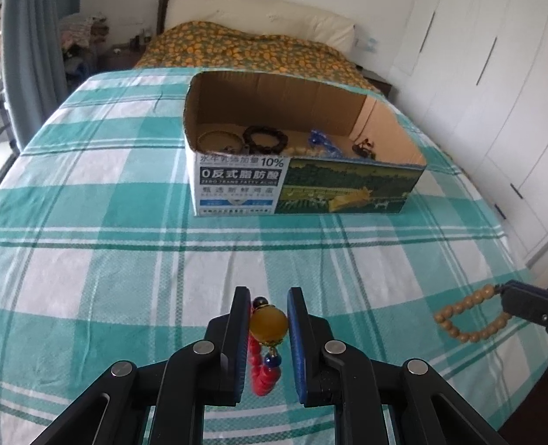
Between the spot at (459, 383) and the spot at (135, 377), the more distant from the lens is the spot at (459, 383).
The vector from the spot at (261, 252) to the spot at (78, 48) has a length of 2272 millimeters.
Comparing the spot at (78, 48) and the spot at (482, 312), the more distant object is the spot at (78, 48).
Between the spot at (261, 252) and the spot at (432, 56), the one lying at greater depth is the spot at (432, 56).
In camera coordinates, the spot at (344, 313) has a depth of 235 millimeters.
